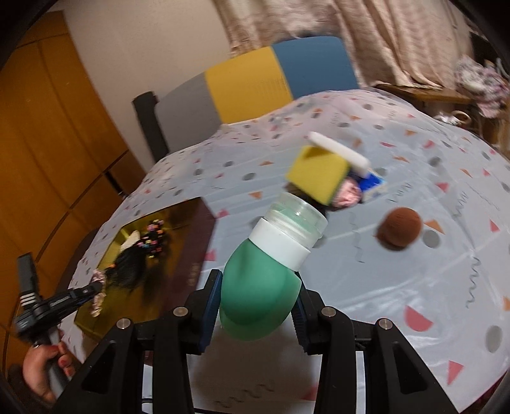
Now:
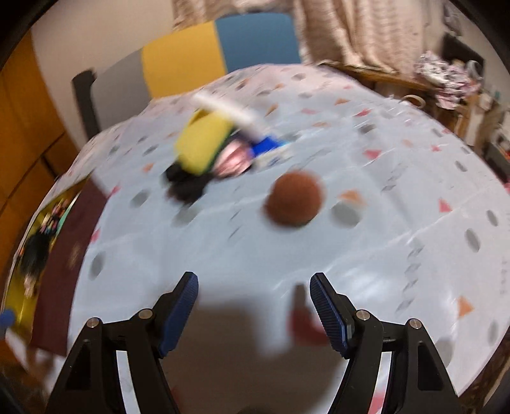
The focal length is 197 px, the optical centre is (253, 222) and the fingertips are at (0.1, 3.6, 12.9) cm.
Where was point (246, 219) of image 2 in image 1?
[367, 243]
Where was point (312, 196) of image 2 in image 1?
[417, 227]
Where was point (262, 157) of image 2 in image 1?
[369, 191]
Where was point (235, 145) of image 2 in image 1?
[350, 181]
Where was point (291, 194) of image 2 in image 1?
[405, 226]
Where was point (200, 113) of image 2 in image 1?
[313, 150]
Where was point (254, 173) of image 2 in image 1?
[362, 204]
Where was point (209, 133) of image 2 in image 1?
[335, 171]
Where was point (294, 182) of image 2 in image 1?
[407, 217]
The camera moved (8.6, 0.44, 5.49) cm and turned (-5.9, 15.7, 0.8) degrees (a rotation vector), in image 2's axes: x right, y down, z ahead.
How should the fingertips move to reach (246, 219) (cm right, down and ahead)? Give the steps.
In image 1: (367, 243)
Lens distortion: too large to triangulate
Depth by eye ≈ 19.4 cm
Right of the camera = (x − centre x) × depth ÷ focal length = (246 − 253) × 19.4 ÷ 197 = -0.7 cm
Down from the camera = (y − centre y) × depth ÷ focal length = (219 − 222) × 19.4 ÷ 197 = -0.3 cm
Offset = (right, down, depth) − fingertips = (-0.7, -0.3, 19.4) − (0.1, 3.6, 12.9) = (-0.8, -3.9, 6.5) cm
Between the fingers? no
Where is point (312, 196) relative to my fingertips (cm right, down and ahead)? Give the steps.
In image 1: (417, 227)
Lens distortion: too large to triangulate
Depth by eye ≈ 14.9 cm
Right of the camera ≈ 4.6 cm
Down from the camera ≈ -2.1 cm
Offset = (right, down, depth) − fingertips = (4.6, -2.1, 14.9) − (0.1, 3.6, 12.9) = (4.5, -5.7, 2.0) cm
Between the fingers? no
